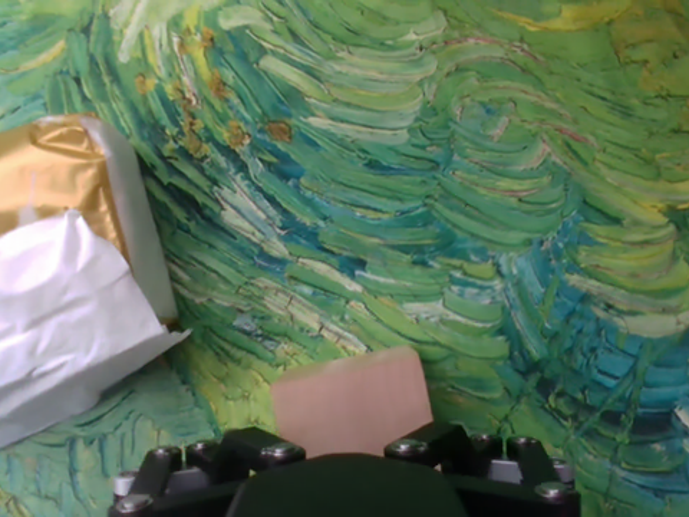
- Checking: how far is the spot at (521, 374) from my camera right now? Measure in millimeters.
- 308 mm
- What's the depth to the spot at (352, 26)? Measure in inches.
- 12.7 in
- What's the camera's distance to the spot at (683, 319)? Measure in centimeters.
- 30.7 cm
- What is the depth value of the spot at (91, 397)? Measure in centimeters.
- 30.1 cm
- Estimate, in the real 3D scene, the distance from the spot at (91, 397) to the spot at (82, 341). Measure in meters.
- 0.055 m
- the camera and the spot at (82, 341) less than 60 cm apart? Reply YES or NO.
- YES
